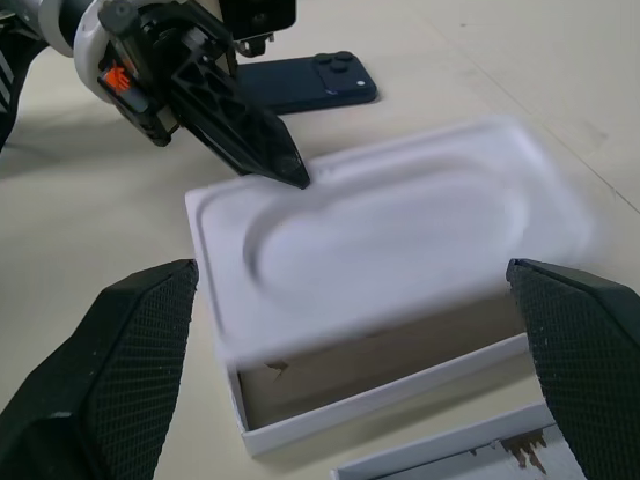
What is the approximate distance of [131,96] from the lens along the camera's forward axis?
20.0cm

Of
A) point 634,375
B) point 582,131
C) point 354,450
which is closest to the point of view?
point 634,375

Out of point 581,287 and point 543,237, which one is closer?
point 581,287

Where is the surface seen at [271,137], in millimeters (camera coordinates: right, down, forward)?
(-22, -46, 204)

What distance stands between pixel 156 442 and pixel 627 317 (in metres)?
0.077

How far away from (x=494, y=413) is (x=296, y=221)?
0.120 meters

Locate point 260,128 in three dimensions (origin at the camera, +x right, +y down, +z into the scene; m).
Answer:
(-0.026, -0.050, 0.204)

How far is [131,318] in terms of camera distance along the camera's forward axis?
0.226 feet

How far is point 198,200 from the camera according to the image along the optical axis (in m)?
0.208

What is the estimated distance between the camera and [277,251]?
0.195 m

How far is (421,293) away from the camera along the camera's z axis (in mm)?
185

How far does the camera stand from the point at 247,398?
0.200m

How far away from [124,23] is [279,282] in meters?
0.121

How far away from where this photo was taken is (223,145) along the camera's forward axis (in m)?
0.205

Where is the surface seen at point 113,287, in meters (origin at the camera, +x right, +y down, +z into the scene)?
(-0.036, 0.008, 0.078)

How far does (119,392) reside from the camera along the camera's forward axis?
0.206ft

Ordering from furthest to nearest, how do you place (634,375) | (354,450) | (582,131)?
1. (582,131)
2. (354,450)
3. (634,375)

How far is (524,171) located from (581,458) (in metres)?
0.159

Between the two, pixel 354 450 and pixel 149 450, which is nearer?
pixel 149 450

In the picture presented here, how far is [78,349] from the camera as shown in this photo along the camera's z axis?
0.063m

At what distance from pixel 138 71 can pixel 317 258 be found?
0.365ft

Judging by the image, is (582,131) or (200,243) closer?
(200,243)

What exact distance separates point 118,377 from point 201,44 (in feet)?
0.611
